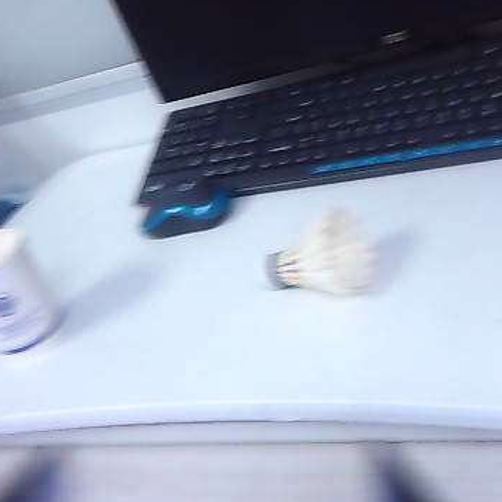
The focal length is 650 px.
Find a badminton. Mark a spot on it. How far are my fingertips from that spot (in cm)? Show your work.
Where the fingertips would meet: pixel (224, 450), depth ≈ 9.6 cm
Badminton: pixel (323, 255), depth ≈ 45.1 cm
Ahead = object depth − fingertip depth = 45.1 − 9.6 = 35.5 cm
Right of the fingertips ≈ 3.5 cm
Down from the fingertips ≈ 0.3 cm
Distance = √(ahead² + right² + down²) = √(35.5² + 3.5² + 0.3²) = 35.7 cm
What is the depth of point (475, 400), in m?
0.35
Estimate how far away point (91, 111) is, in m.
0.88
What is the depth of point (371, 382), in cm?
38.8
